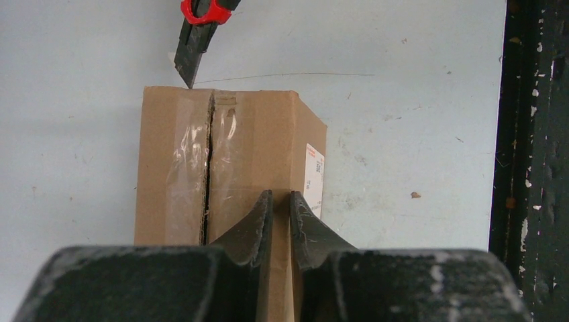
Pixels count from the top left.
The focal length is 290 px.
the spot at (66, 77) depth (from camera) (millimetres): 373
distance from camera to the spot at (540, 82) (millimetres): 211
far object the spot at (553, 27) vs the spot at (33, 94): spot at (33, 94)
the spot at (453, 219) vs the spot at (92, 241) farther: spot at (92, 241)
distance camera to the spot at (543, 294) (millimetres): 206
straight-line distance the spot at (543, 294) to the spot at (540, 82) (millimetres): 154
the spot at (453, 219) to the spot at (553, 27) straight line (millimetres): 157
